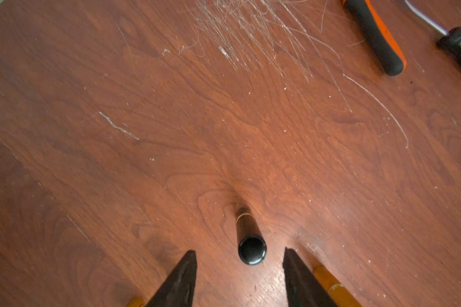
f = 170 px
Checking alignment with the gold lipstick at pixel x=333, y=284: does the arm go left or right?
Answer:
Right
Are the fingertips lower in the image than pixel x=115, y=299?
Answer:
No
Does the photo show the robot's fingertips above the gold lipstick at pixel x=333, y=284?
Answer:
Yes
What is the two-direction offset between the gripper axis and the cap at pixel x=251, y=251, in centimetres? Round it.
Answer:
1 centimetre to the right; 2 centimetres down
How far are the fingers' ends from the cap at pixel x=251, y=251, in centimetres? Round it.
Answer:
3 centimetres
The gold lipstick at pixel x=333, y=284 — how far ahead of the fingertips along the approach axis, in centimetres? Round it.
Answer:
4 centimetres
